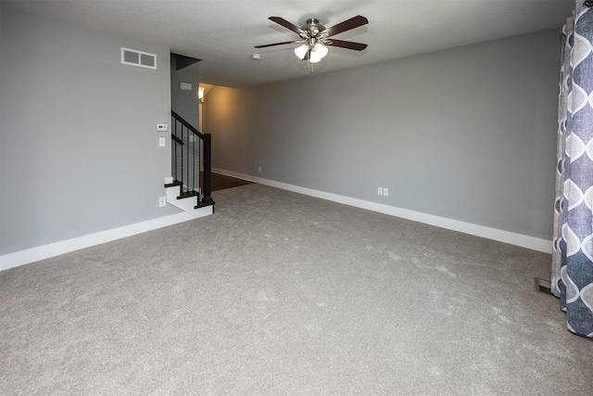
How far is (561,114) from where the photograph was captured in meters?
2.49

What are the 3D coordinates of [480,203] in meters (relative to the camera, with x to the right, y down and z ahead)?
(2.52, 0.08, 4.03)

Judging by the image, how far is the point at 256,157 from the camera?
7.61 m

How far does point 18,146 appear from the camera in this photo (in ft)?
9.78

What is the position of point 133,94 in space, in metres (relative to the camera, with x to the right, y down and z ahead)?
(-2.08, -1.33, 3.78)

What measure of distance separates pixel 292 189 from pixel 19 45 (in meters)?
4.92

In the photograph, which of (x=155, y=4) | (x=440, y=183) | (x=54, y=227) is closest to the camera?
(x=155, y=4)

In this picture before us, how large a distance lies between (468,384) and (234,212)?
4007 millimetres

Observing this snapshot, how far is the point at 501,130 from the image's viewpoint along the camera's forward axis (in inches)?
148

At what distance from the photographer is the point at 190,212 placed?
4.64m

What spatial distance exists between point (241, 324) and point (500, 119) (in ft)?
12.9

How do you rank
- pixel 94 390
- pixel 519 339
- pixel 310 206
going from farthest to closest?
pixel 310 206 → pixel 519 339 → pixel 94 390

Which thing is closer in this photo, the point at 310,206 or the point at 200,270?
the point at 200,270

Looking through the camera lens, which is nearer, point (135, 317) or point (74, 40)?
point (135, 317)

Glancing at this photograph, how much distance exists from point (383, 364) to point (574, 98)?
2.21 meters

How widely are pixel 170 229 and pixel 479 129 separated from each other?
446cm

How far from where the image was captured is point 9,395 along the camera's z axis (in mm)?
1485

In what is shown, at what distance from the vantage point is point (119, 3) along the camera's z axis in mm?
2760

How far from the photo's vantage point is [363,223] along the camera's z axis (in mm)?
4555

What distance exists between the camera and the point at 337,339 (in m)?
1.96

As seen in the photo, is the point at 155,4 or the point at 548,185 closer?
the point at 155,4

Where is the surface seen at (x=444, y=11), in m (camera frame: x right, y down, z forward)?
(1.44, -1.82, 2.88)

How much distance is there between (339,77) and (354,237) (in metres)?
3.22
